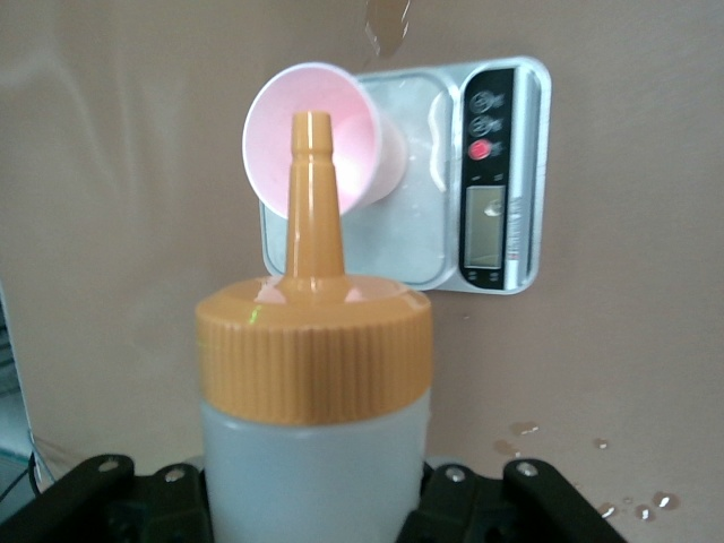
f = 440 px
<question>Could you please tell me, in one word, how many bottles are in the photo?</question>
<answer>One</answer>
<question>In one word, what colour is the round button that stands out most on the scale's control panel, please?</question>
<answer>Red</answer>
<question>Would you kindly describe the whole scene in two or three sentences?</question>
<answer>A black gripper holds a translucent squeeze bottle with an orange-tan nozzle cap in the foreground. Behind it, a pale pink cup lies tipped over on a silver digital scale with a black control panel. The brown surface beneath has several drops of clear liquid scattered on it.</answer>
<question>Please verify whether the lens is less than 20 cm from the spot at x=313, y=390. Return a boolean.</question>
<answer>True</answer>
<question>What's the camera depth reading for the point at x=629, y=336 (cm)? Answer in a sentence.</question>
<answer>The camera is 29.1 cm from the point at x=629, y=336.</answer>
